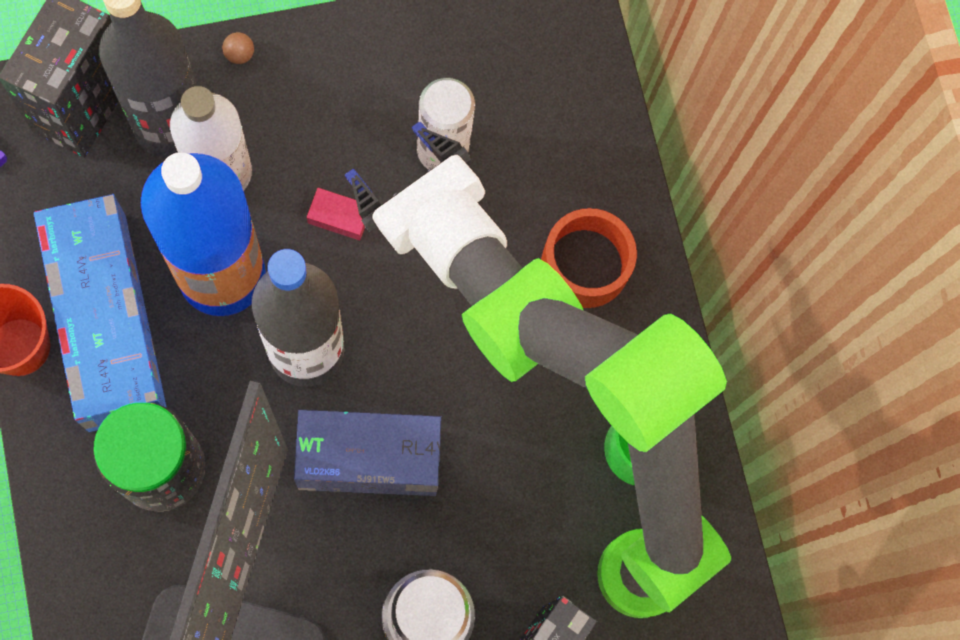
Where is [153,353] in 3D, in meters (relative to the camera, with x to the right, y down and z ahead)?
(-0.322, 0.033, 1.485)

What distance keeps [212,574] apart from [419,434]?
34.3cm

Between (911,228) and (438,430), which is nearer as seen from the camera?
(911,228)

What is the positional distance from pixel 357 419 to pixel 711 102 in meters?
0.467

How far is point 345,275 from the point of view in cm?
153.1

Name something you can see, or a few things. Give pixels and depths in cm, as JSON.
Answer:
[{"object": "ball", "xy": [238, 48], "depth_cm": 155.1}, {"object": "can", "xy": [445, 115], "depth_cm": 143.6}]

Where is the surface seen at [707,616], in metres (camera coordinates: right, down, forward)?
(0.222, 0.290, 1.469)

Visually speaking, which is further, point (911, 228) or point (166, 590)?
point (166, 590)

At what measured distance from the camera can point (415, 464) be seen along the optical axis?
4.632 feet

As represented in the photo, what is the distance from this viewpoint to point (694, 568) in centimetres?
125.6

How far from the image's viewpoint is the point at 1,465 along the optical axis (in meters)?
2.114

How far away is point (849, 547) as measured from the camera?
1.344 metres

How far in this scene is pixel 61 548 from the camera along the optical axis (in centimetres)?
144.9

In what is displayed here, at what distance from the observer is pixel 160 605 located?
1432 mm

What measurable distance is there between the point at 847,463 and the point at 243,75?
2.412 feet

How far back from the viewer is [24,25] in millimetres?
2274

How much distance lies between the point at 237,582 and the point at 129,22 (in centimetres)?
48.9

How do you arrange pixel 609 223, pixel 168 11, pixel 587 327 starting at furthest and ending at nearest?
1. pixel 168 11
2. pixel 609 223
3. pixel 587 327
